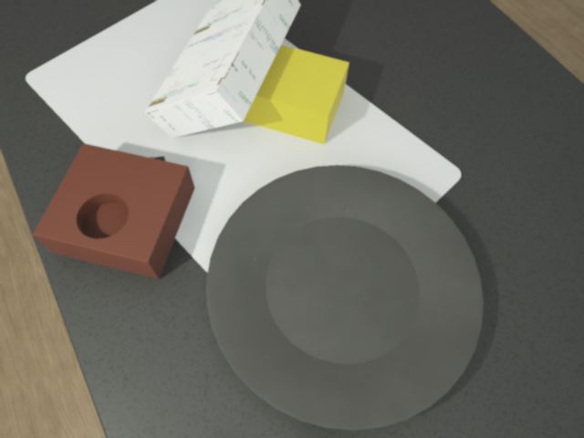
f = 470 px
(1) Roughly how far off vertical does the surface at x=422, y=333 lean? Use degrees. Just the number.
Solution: 72
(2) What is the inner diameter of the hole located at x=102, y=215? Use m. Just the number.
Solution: 0.04
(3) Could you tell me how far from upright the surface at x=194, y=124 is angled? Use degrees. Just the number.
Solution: 0
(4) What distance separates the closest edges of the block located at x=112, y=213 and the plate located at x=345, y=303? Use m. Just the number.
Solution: 0.04
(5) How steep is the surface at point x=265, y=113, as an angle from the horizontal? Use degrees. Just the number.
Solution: 90
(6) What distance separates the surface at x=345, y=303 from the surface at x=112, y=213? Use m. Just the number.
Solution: 0.23
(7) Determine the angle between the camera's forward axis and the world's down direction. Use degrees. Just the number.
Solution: 28
